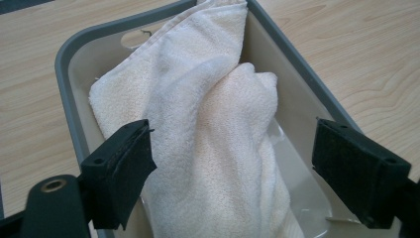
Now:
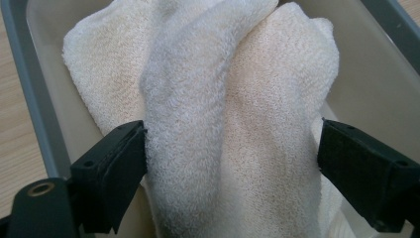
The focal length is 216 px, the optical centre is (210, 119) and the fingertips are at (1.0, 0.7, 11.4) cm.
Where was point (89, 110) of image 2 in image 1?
[104, 136]
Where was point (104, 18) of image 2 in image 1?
[119, 72]
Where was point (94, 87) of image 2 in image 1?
[110, 120]
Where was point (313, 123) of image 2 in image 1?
[262, 144]
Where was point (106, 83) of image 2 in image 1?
[118, 117]
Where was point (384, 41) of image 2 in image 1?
[307, 89]
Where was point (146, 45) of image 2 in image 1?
[147, 90]
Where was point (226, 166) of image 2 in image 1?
[199, 172]
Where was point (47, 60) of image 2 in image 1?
[79, 101]
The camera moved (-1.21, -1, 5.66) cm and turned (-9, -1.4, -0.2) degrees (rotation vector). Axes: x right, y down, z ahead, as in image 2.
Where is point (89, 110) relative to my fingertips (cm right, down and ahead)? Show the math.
Match in image 1: (104, 136)
Lens distortion: small
With the camera's turn undone = (104, 136) rotated by (9, 1.4, 0.2) degrees = (110, 102)
Parallax in x = 110 - 89 = 21 px
Pixels from centre = 110 - 210 = -100 px
Depth = (focal length * move right - pixels from centre * move ahead) / parallax = (216 * (-1.21) - (-100) * 5.66) / 21 = (-261.36 - (-566)) / 21 = 304.64 / 21 = 14.5 cm
Right of the camera = (x - centre x) * depth / focal length = (89 - 210) * 14.5 / 216 = -8.1 cm
Down from the camera = (y - centre y) * depth / focal length = (110 - 119) * 14.5 / 216 = -0.6 cm
From the fingertips = (right, down, depth) - fingertips = (-8.1, -0.6, 14.5) - (1.0, 0.7, 11.4) = (-9.1, -1.3, 3.1) cm
Would closing now pinch that exact spot? no
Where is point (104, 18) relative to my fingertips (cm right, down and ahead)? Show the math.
Match in image 1: (119, 72)
Lens distortion: small
With the camera's turn undone = (119, 72) rotated by (9, 1.4, 0.2) degrees = (121, 35)
Parallax in x = 121 - 104 = 17 px
Pixels from centre = 121 - 210 = -89 px
Depth = (focal length * move right - pixels from centre * move ahead) / parallax = (216 * (-1.21) - (-89) * 5.66) / 17 = (-261.36 - (-503.74)) / 17 = 242.38 / 17 = 14.3 cm
Right of the camera = (x - centre x) * depth / focal length = (104 - 210) * 14.3 / 216 = -7.0 cm
Down from the camera = (y - centre y) * depth / focal length = (18 - 119) * 14.3 / 216 = -6.7 cm
From the fingertips = (right, down, depth) - fingertips = (-7.0, -6.7, 14.3) - (1.0, 0.7, 11.4) = (-8.0, -7.4, 2.9) cm
Would closing now pinch that exact spot? no
